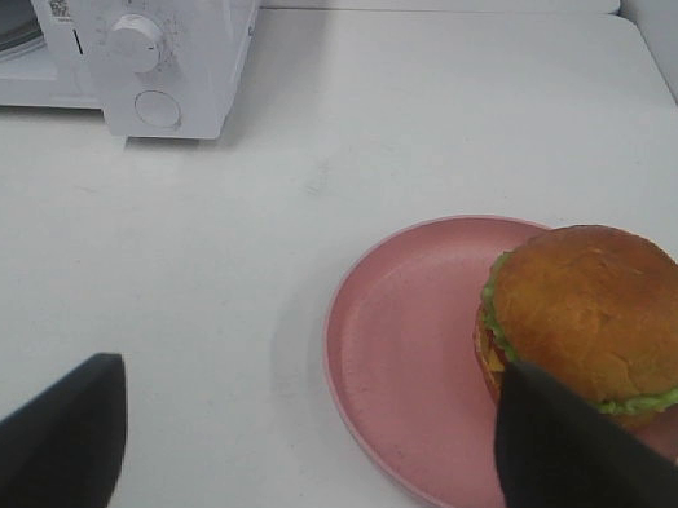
Report the depth value at point (x=585, y=204). I need it in millimeters. No need to be exact. 484 millimeters
the depth at point (x=401, y=98)? I need it in millimeters. No need to be exact. 574 millimeters
Tell me how far into the scene point (x=497, y=341) sits, measured from the camera. I need it in millimeters. No need to be exact. 336 millimeters
Kindly provide the distance between point (x=431, y=366) and point (x=29, y=325). I need it in millimeters. No need to be exact. 257 millimeters
I'm checking: point (x=456, y=350) further than 700 millimeters from the camera? (Y/N) N
